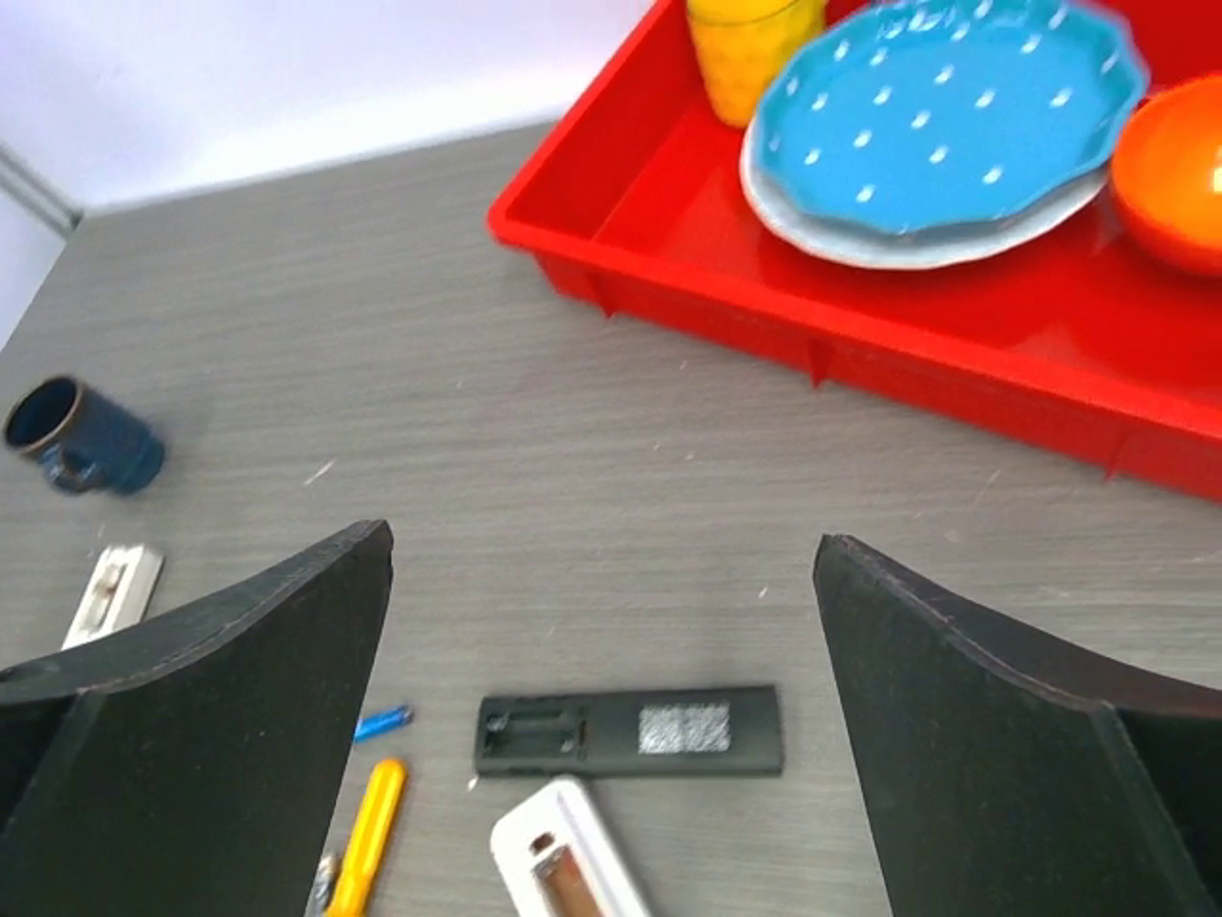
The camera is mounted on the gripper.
Is the left half of the image free of the dark blue cup?
(A) no (B) yes
A
Which vertical edge of the frame is the closest one to the dark blue cup, left or right?
(A) right (B) left
B
